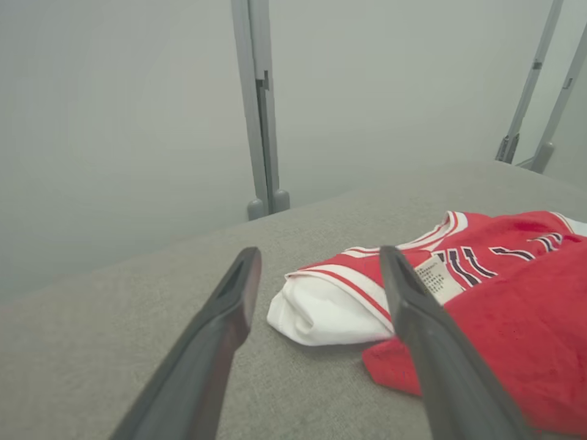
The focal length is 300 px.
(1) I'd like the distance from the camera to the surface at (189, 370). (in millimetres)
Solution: 64 millimetres, roughly.
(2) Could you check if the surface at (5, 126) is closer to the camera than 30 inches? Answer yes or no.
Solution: yes
